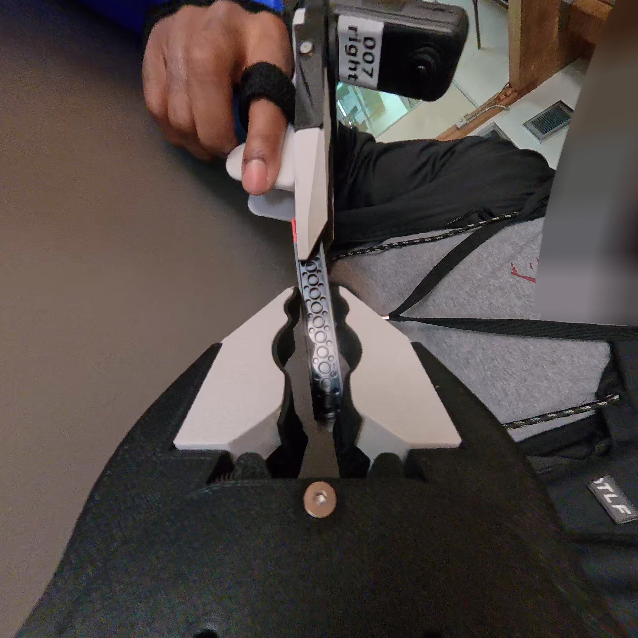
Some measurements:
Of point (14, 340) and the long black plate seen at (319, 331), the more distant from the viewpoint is the long black plate seen at (319, 331).
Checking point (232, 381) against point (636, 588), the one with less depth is point (232, 381).
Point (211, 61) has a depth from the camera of 140 millimeters.
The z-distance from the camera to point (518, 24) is 2863 millimeters.
